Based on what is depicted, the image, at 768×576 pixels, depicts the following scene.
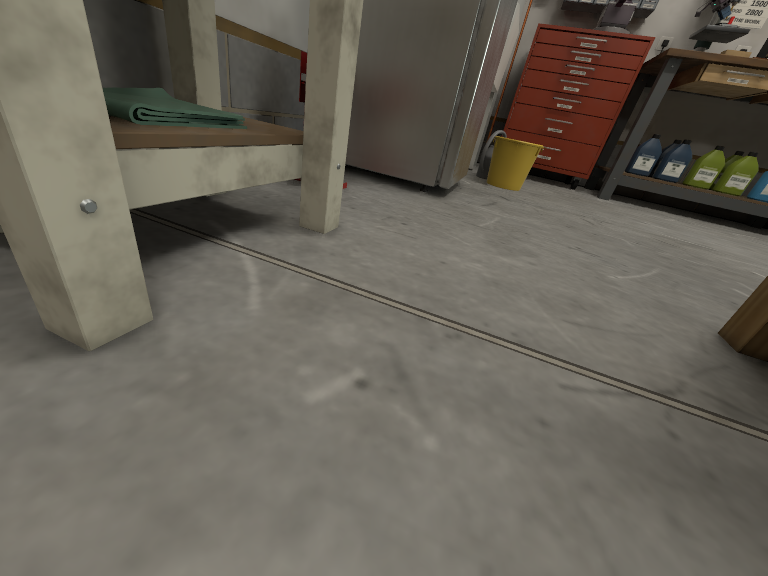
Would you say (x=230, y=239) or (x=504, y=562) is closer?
(x=504, y=562)

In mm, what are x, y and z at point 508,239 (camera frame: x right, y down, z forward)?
(385, -150, 970)

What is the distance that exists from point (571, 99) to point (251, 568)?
2930mm

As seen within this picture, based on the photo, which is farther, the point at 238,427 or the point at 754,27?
the point at 754,27

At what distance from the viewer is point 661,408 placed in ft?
1.358

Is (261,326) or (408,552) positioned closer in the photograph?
(408,552)

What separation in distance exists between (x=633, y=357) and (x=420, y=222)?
62.3 centimetres

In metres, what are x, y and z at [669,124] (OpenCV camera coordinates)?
(2.275, -1.303, 2.498)

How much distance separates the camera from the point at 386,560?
0.727 ft

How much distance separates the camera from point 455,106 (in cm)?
118.6

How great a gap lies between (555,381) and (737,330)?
0.485 meters

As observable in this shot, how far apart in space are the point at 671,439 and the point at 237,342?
1.735ft

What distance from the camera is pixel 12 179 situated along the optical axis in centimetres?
25.0

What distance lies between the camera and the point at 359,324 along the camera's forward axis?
456mm

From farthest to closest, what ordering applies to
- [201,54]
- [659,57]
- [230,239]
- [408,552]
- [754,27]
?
[754,27] > [659,57] > [201,54] > [230,239] > [408,552]

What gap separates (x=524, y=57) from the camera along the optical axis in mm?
2646

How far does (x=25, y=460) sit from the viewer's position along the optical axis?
235 mm

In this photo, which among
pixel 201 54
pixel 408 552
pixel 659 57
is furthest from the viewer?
pixel 659 57

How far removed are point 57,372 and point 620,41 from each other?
10.027 feet

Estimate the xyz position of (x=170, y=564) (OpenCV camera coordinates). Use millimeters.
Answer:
(-136, 176, 200)

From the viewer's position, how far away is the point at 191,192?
0.459 metres

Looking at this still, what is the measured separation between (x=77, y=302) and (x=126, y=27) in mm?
704

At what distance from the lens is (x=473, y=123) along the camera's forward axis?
1.345m
